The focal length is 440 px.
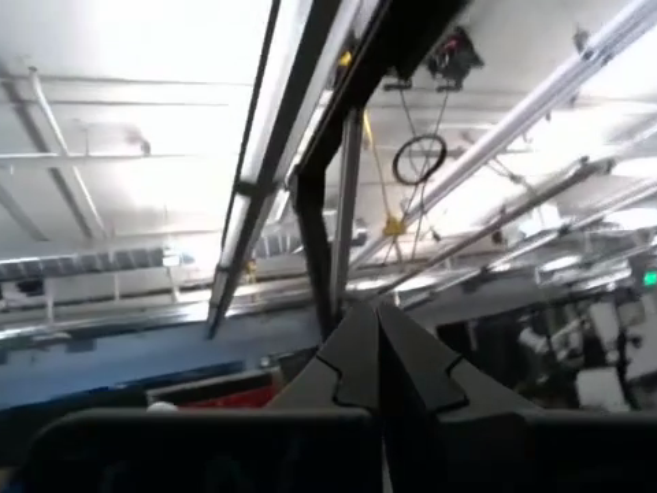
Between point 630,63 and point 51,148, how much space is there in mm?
3235

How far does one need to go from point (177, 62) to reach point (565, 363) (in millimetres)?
3990

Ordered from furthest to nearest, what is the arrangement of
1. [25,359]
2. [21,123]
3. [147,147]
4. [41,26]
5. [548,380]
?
1. [25,359]
2. [548,380]
3. [147,147]
4. [21,123]
5. [41,26]

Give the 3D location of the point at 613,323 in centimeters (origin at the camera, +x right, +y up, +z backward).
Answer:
(261.5, -70.8, -394.5)

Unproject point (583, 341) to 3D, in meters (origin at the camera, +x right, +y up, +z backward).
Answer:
(2.383, -0.887, -4.031)

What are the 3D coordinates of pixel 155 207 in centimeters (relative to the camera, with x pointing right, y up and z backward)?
(-125.3, 28.3, -324.8)

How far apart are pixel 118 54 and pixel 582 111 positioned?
2.570 m

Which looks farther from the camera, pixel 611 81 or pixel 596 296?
pixel 596 296

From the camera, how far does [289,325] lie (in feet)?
17.943

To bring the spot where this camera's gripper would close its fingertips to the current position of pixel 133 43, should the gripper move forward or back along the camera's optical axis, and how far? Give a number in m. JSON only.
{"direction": "forward", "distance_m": 1.868}

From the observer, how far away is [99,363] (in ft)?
15.662

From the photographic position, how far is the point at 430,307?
5.236 metres

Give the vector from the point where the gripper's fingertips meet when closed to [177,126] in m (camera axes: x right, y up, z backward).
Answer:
(-0.863, 0.695, -2.412)

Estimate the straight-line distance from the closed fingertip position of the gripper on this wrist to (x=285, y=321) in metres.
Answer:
5.472

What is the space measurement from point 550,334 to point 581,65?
3034 mm

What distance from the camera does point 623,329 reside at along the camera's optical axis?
386.2 cm

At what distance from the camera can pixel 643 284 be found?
420.0 cm

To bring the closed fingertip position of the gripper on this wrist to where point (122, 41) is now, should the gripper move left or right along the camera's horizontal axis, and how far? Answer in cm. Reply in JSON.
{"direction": "left", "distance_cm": 91.5}

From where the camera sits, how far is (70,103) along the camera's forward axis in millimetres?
2243

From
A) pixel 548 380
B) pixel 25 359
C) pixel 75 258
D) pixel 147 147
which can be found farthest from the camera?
pixel 25 359

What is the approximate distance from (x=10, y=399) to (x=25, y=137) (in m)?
3.238

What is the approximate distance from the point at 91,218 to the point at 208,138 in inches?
49.50

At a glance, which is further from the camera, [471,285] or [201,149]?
[471,285]

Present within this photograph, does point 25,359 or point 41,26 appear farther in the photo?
point 25,359

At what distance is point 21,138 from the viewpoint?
2.435 metres

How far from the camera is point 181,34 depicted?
197.2 cm

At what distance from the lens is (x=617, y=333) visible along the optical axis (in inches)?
152.32
